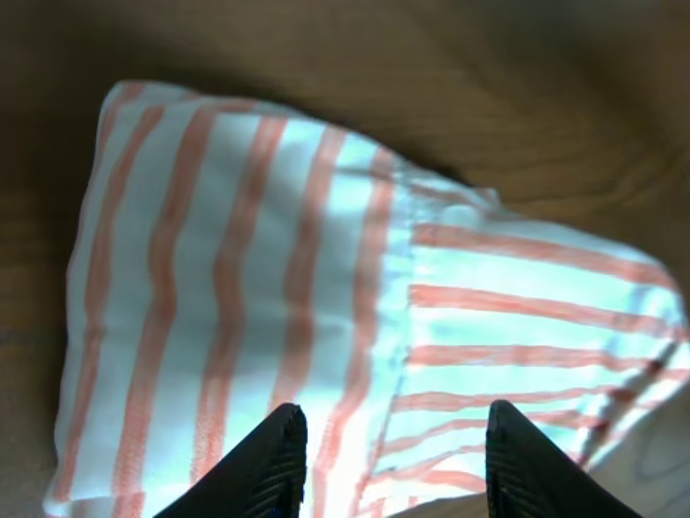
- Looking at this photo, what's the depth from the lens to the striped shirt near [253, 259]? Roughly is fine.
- about 20 centimeters
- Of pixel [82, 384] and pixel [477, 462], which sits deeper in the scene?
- pixel [477, 462]
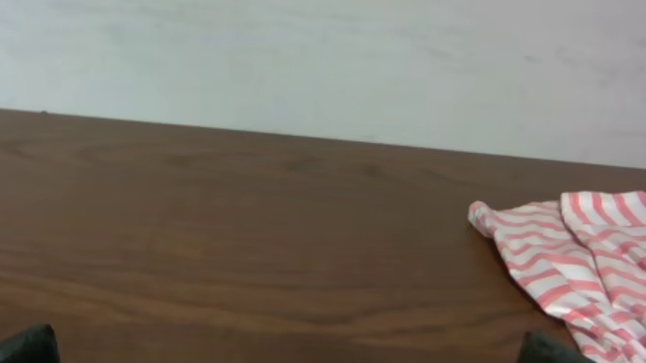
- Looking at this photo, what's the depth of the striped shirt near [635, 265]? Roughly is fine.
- about 42 centimeters
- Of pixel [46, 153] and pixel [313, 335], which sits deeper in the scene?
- pixel [46, 153]
